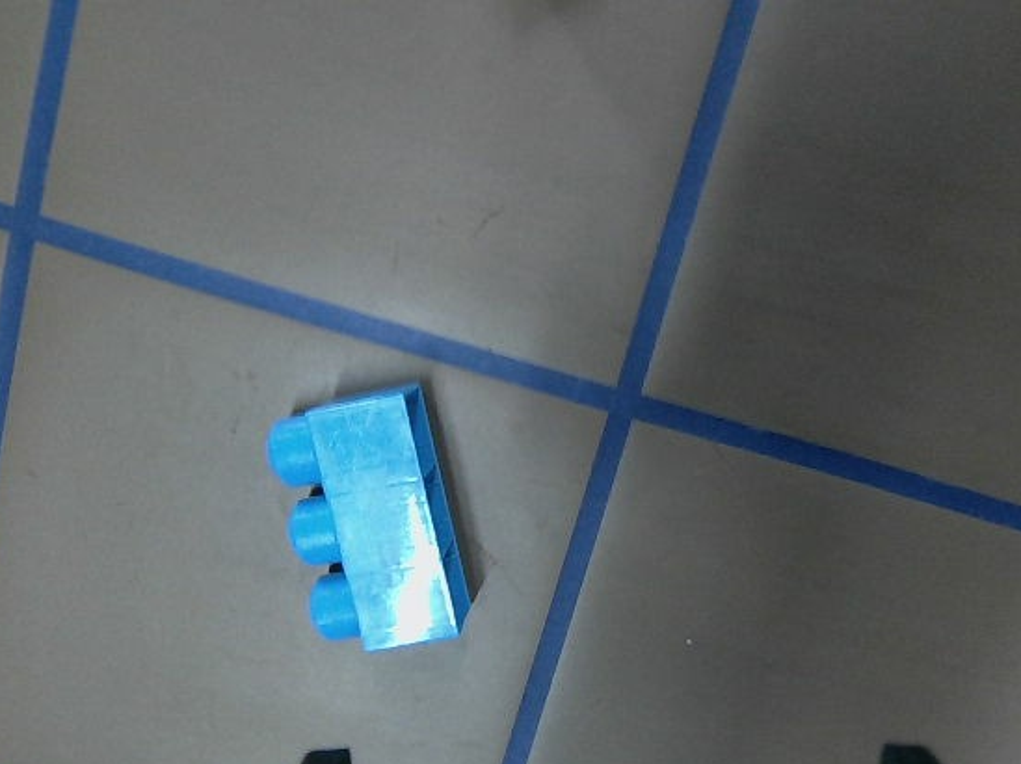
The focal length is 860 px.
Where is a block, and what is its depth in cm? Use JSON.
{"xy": [376, 519], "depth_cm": 31.7}
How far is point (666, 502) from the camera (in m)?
0.35
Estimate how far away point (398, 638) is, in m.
0.33
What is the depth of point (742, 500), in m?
0.34
